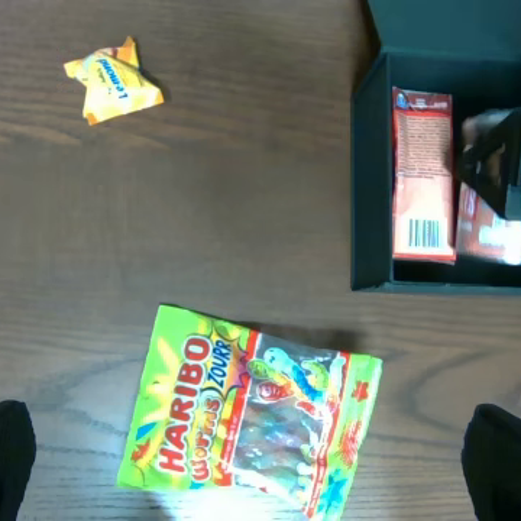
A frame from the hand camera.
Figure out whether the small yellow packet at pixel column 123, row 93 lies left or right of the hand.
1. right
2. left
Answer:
2
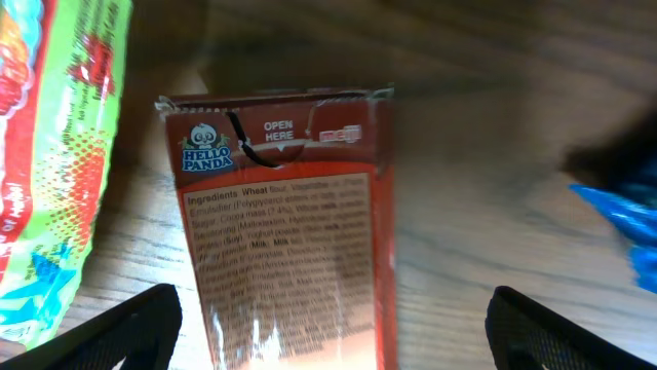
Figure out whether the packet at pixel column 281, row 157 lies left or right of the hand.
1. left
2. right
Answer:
1
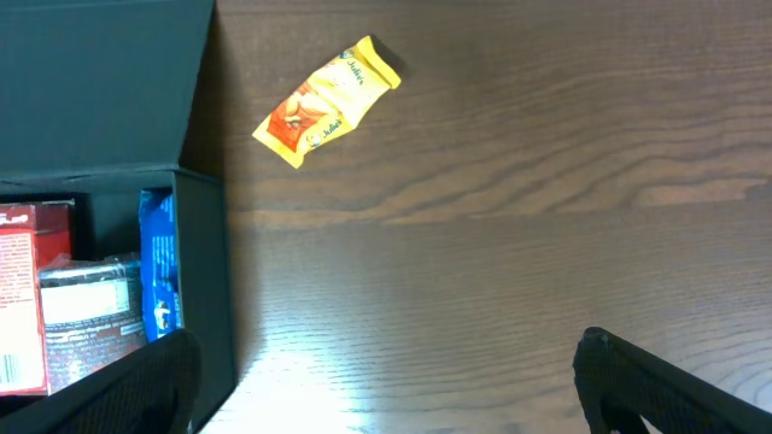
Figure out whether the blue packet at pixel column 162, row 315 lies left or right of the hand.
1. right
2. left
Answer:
2
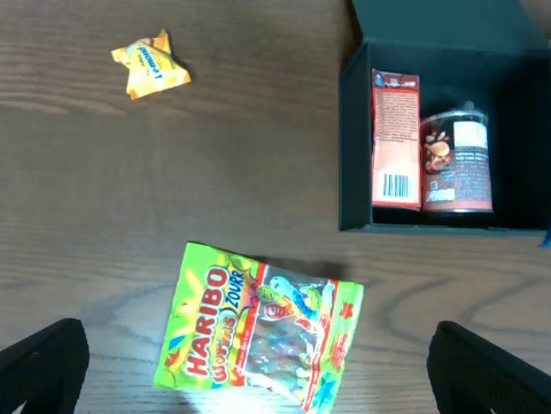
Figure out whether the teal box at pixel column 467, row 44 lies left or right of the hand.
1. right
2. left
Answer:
1
